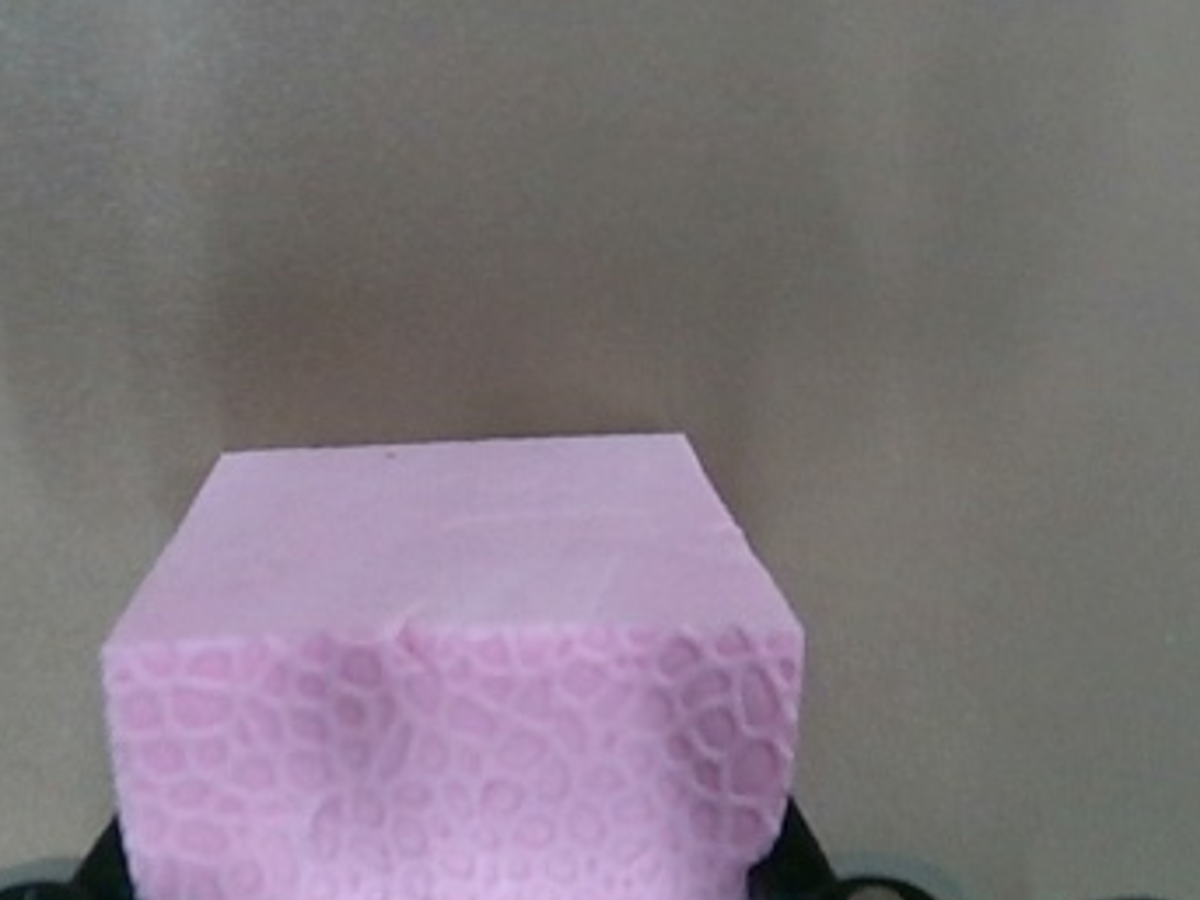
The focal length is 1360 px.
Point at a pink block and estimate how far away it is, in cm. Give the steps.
Location: (453, 705)
Opposite edges: (117, 795), (788, 769)
Apparent span = √((788 − 117)² + (795 − 769)²) = 672 px
Real span ≈ 5.9 cm
Depth = focal length × real span ÷ apparent span = 1360 × 5.9 ÷ 672 = 11.9 cm
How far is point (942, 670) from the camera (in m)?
0.19
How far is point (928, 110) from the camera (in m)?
0.18
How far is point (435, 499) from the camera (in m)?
0.15
